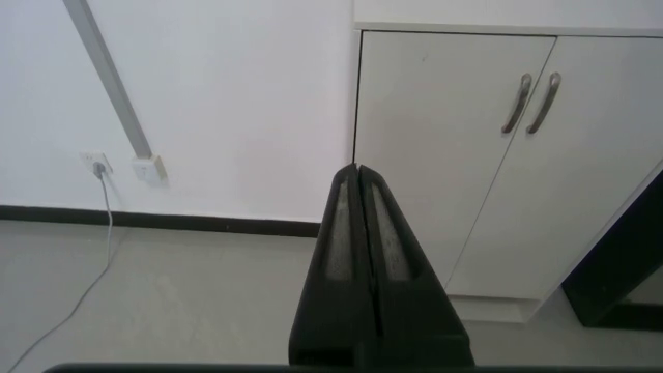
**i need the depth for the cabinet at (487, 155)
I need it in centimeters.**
52.7 cm

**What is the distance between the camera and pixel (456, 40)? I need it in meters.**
0.408 m

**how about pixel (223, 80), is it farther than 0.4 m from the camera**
yes

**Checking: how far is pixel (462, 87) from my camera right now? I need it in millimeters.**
449 mm

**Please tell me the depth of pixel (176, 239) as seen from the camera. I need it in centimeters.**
106.7 cm

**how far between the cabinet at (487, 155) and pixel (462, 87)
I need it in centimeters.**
13.3 cm

